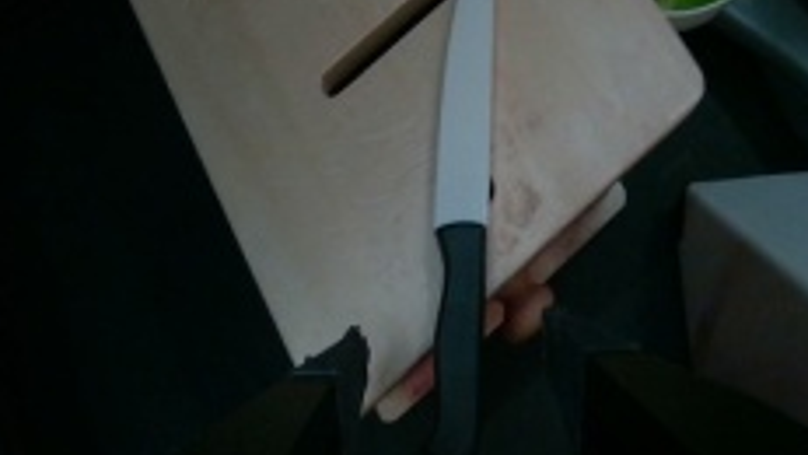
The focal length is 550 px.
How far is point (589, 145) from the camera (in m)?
0.18
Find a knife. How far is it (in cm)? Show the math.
Pixel: (463, 138)
Edge pixels: (435, 193), (487, 194)
Apparent span = sqrt((487 - 435)**2 + (194 - 193)**2) = 52 px
Real span ~ 1.6 cm
Depth = focal length * real span / apparent span = 550 * 1.6 / 52 = 16.9 cm
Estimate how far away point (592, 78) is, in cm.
18.5
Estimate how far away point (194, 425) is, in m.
0.29
